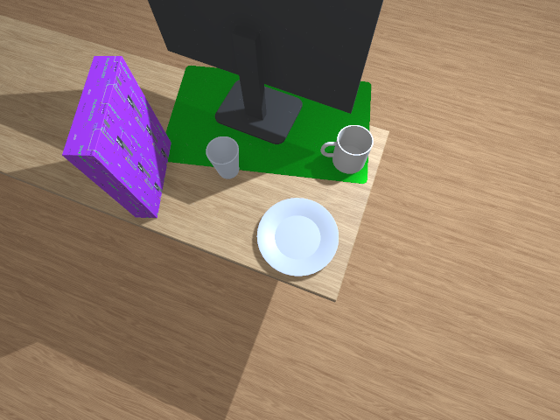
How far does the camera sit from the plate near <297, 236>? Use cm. approximately 82.9 cm
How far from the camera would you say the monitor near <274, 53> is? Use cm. approximately 74.8 cm
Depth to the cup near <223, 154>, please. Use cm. approximately 88.5 cm
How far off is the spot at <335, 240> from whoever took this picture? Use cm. approximately 81.1 cm
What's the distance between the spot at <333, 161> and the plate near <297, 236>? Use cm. approximately 23.2 cm
